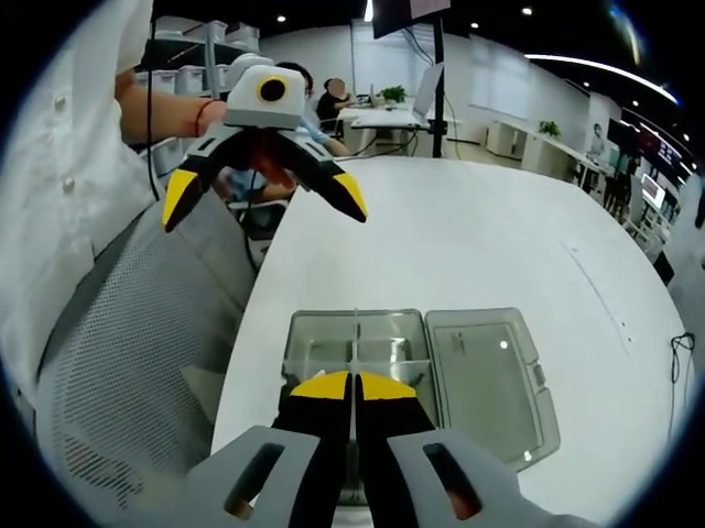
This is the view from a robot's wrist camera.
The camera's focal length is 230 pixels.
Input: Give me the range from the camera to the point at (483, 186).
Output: 0.513 m
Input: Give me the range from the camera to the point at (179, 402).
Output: 0.158 m
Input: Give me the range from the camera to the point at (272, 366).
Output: 0.209 m
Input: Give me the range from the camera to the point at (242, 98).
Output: 0.149 m
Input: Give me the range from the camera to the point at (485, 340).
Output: 0.190 m
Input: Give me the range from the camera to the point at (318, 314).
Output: 0.202 m
